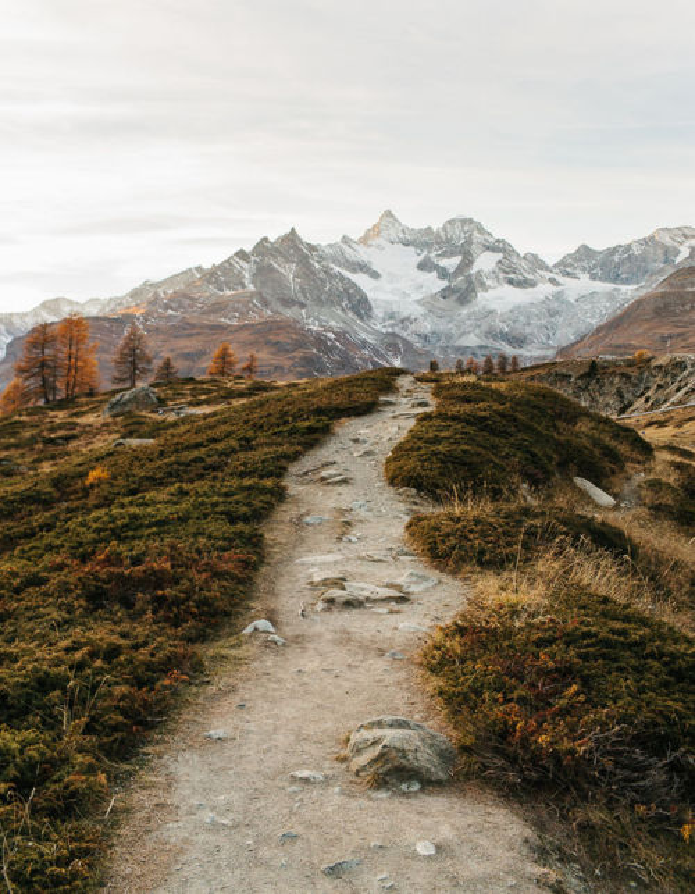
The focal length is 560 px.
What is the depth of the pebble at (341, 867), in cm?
434.8
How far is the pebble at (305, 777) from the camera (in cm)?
552.7
